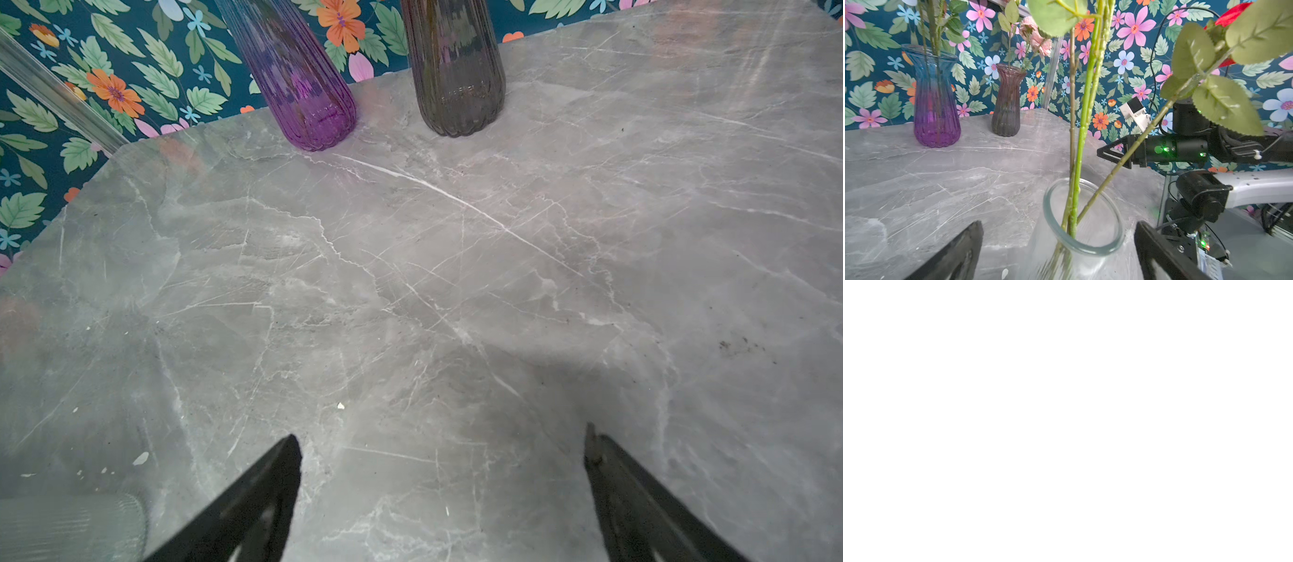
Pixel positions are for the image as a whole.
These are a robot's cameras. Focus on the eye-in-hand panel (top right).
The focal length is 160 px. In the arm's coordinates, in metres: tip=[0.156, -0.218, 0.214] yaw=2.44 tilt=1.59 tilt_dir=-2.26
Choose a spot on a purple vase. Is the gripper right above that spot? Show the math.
Purple vase: pixel (936, 101)
Where the gripper would land: (1055, 241)
Offset right in the picture: about -0.291 m
Offset up in the picture: about 0.325 m
Picture right, in the arm's axes = (cos(yaw), sin(yaw)) = (cos(2.44), sin(2.44)) = (-0.764, 0.645)
Picture up, in the arm's axes = (-sin(yaw), cos(yaw)) = (-0.645, -0.764)
Move = offset right * picture right + offset up * picture up = -0.291 * (-0.764, 0.645) + 0.325 * (-0.645, -0.764) = (0.013, -0.436) m
Target = tip + move = (0.156, -0.218) + (0.013, -0.436) = (0.169, -0.654) m
Distance to move = sqrt(0.013^2 + (-0.436)^2) = 0.436 m
Lined up (within 0.02 m)? 0.436 >= 0.02, so no
